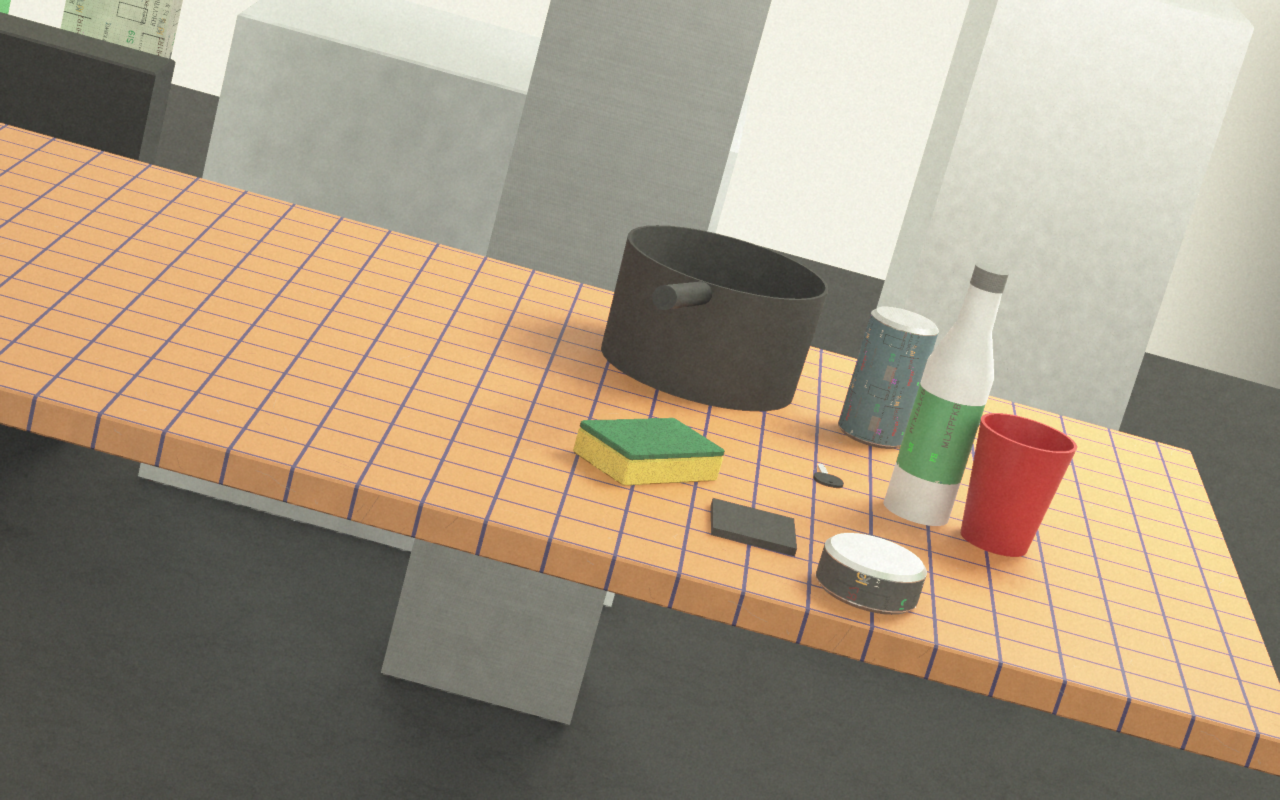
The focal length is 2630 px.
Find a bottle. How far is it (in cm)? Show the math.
Position in the image: (948, 408)
Edge pixels: (912, 521), (993, 265)
Apparent span = √((993 - 912)² + (521 - 265)²) = 269 px
True span ≈ 23.7 cm
Distance from the camera = focal length · true span / apparent span = 2630 · 23.7 / 269 = 231.7 cm
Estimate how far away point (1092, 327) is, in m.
4.22
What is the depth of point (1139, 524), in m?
2.48
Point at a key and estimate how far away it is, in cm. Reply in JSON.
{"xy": [827, 478], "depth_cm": 235.6}
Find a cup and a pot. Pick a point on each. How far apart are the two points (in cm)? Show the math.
Cup: pixel (1013, 482), depth ≈ 226.2 cm
Pot: pixel (715, 322), depth ≈ 244.9 cm
Difference across the image ≈ 28.8 cm
Depth difference = 244.9 - 226.2 = 18.7 cm
Distance = √(difference across the image² + depth difference²) = √(28.8² + 18.7²) = 34.3 cm
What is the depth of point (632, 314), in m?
2.49
